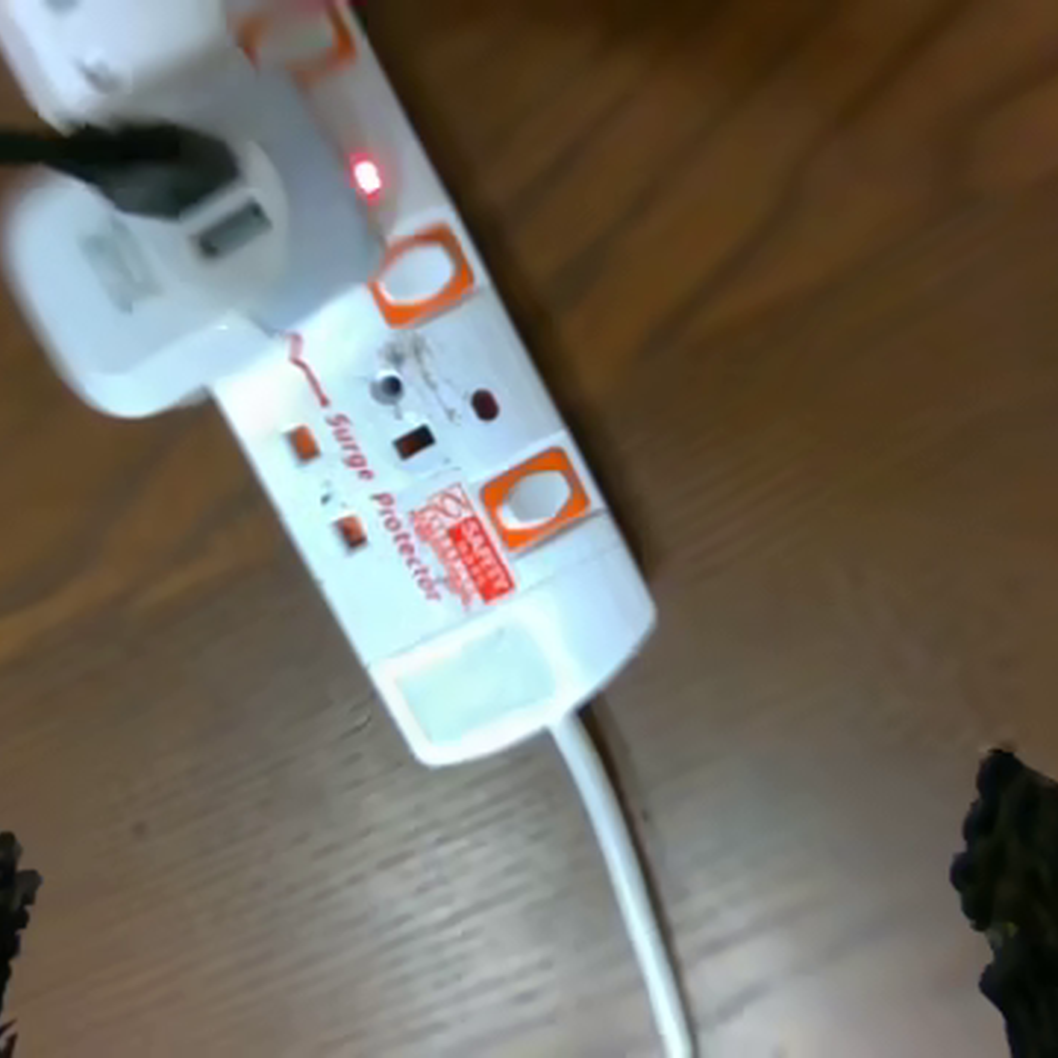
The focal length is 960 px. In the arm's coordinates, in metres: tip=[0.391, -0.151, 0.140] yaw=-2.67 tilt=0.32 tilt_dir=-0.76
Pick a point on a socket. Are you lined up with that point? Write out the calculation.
Socket: pixel (448, 501)
Where the gripper would land: (515, 615)
Error right in the picture ≈ -0.014 m
Error up in the picture ≈ 0.025 m
Picture right, in the arm's axes = (cos(yaw), sin(yaw)) = (cos(-2.67), sin(-2.67)) = (-0.891, -0.454)
Picture up, in the arm's axes = (-sin(yaw), cos(yaw)) = (0.454, -0.891)
Move = error right × picture right + error up × picture up = -0.014 × (-0.891, -0.454) + 0.025 × (0.454, -0.891) = (0.024, -0.016) m
New position = tip + move = (0.391, -0.151) + (0.024, -0.016) = (0.415, -0.167) m
Length of the move = √(0.024² + (-0.016)²) = 0.029 m
Lined up (within 0.02 m)? 0.029 ≥ 0.02, so no
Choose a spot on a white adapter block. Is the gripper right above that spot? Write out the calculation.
White adapter block: pixel (145, 268)
Where the gripper would land: (515, 615)
Error right in the picture ≈ -0.066 m
Error up in the picture ≈ 0.072 m
Picture right, in the arm's axes = (cos(yaw), sin(yaw)) = (cos(-2.67), sin(-2.67)) = (-0.891, -0.454)
Picture up, in the arm's axes = (-sin(yaw), cos(yaw)) = (0.454, -0.891)
Move = error right × picture right + error up × picture up = -0.066 × (-0.891, -0.454) + 0.072 × (0.454, -0.891) = (0.091, -0.034) m
New position = tip + move = (0.391, -0.151) + (0.091, -0.034) = (0.482, -0.185) m
Length of the move = √(0.091² + (-0.034)²) = 0.097 m
Lined up (within 0.02 m)? 0.097 ≥ 0.02, so no
